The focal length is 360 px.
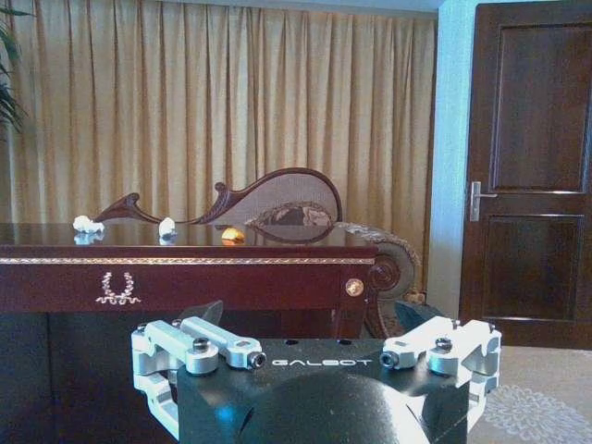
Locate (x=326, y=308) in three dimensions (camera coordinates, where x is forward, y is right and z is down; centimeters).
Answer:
(85.9, 8.3, 19.9)

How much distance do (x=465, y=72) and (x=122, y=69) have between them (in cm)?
244.9

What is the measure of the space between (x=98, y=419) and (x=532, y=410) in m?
1.749

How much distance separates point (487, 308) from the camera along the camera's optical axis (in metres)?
2.217

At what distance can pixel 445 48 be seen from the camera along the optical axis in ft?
8.154

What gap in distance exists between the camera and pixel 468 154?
2165 mm

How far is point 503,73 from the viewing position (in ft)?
6.819

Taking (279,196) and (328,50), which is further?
(328,50)

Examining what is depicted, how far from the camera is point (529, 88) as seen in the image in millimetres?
2070

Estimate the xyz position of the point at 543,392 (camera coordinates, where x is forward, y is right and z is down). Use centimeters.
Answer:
(170.2, 119.1, 79.9)

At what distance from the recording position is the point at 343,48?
2.942 meters

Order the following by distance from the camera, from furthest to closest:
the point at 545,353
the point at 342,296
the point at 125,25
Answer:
the point at 125,25, the point at 545,353, the point at 342,296

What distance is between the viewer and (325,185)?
8.042 ft

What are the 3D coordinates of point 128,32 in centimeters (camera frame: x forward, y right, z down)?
(273.8, -125.1, -146.4)

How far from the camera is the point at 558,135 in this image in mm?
2076

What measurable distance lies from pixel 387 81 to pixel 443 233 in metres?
1.362

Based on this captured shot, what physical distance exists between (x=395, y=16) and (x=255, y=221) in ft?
6.941

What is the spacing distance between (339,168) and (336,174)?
55mm

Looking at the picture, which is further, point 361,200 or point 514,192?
point 361,200

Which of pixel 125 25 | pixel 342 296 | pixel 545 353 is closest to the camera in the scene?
pixel 342 296

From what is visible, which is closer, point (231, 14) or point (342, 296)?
point (342, 296)

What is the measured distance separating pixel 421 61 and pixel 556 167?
1471 mm

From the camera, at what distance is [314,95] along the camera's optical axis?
2951mm
